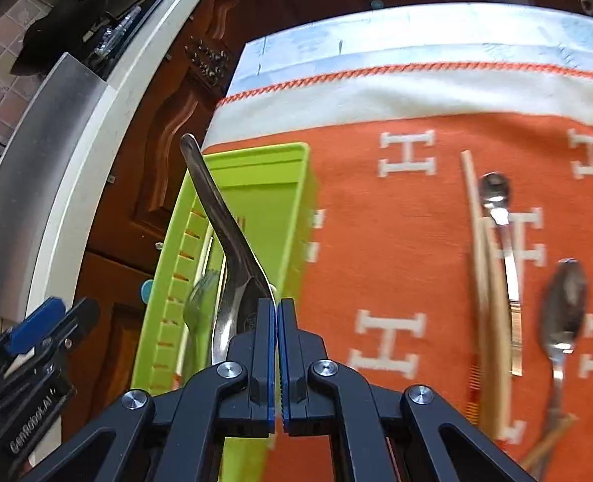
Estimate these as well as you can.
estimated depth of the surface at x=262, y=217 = 26.8 centimeters.
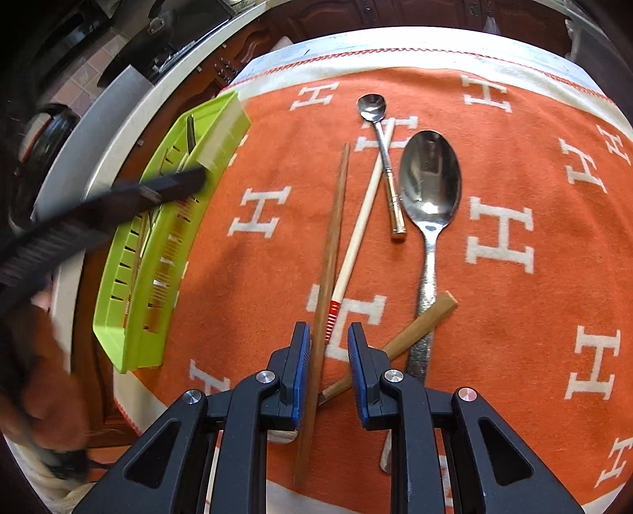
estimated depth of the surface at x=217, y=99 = 20.8 centimeters.
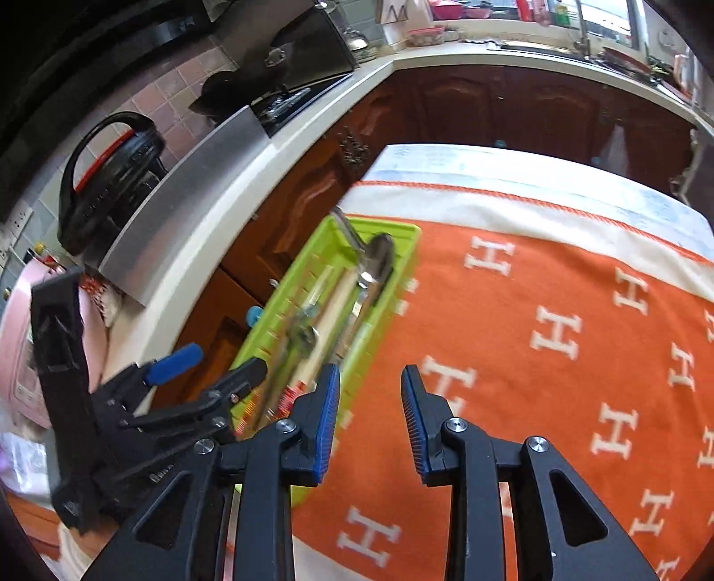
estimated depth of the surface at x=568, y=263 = 23.6 centimeters.
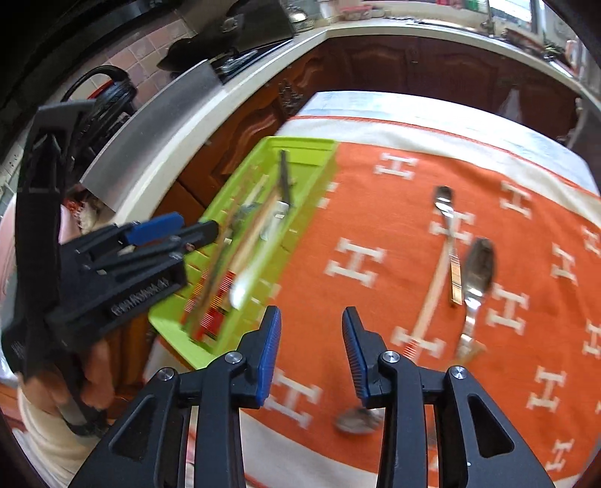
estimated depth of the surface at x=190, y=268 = 26.1 centimeters.
